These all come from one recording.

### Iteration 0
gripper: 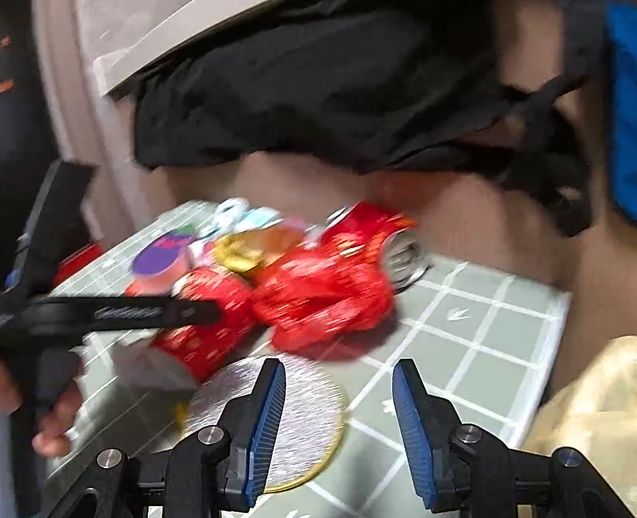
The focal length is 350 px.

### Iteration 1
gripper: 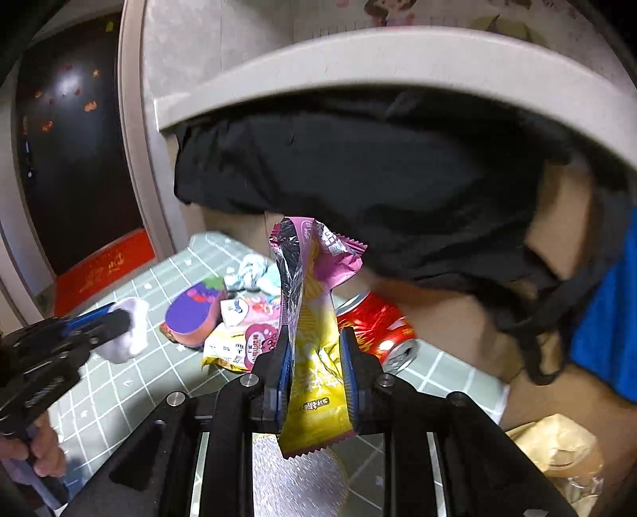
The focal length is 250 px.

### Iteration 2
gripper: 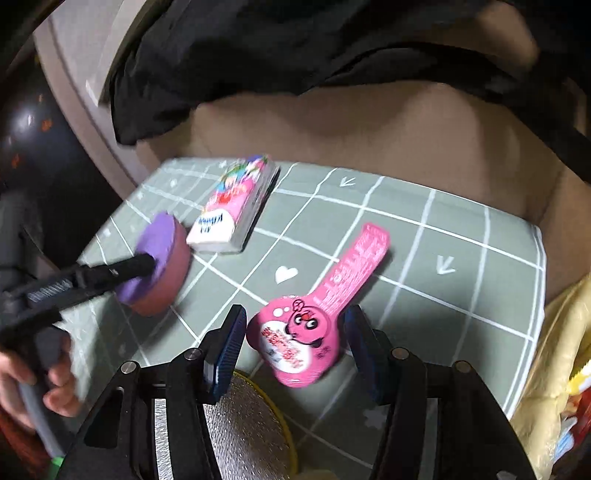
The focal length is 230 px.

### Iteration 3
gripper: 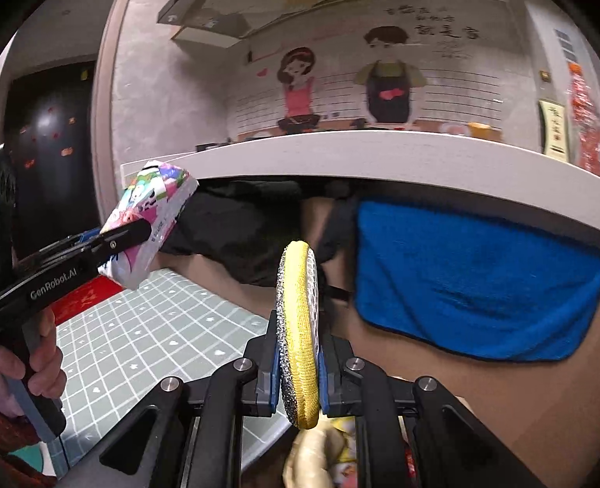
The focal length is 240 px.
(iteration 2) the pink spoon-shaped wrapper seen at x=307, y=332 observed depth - 109 mm
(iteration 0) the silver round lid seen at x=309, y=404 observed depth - 210 mm
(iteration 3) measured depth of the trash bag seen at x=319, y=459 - 192 mm
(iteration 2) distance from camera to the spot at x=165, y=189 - 324 mm
